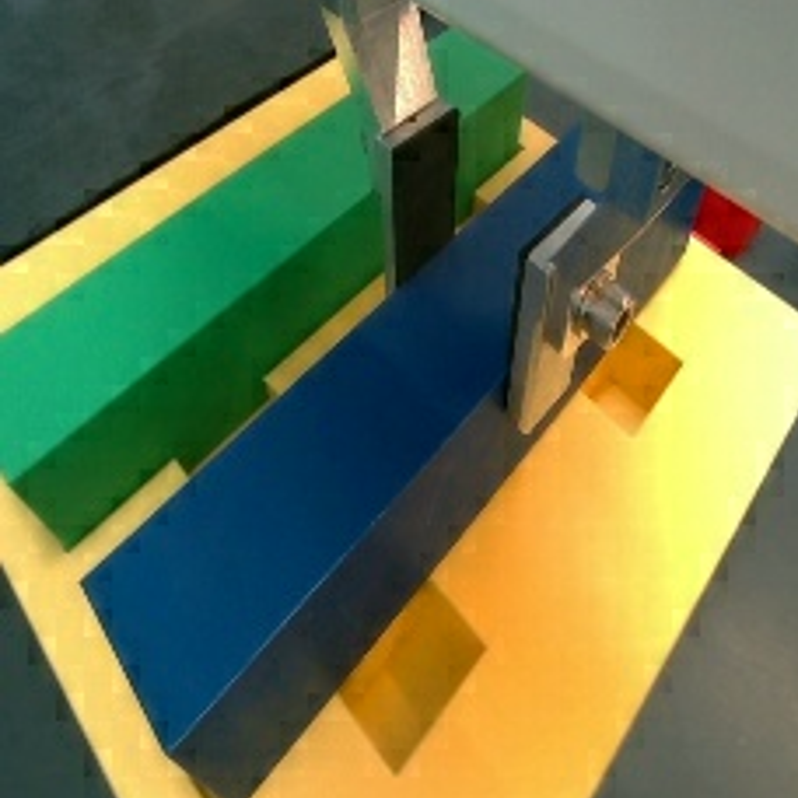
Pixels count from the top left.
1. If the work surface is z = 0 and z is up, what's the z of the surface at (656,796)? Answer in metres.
0.000 metres
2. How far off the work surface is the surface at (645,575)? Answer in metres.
0.054 metres
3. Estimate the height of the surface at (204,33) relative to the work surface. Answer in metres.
0.034 metres
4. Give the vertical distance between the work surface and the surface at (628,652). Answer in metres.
0.054 metres
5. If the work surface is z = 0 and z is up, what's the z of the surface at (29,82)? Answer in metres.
0.043 metres
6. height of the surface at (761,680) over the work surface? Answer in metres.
0.000 metres
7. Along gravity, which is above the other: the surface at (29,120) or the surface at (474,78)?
the surface at (474,78)
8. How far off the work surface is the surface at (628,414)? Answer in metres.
0.031 metres
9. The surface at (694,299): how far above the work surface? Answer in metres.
0.054 metres
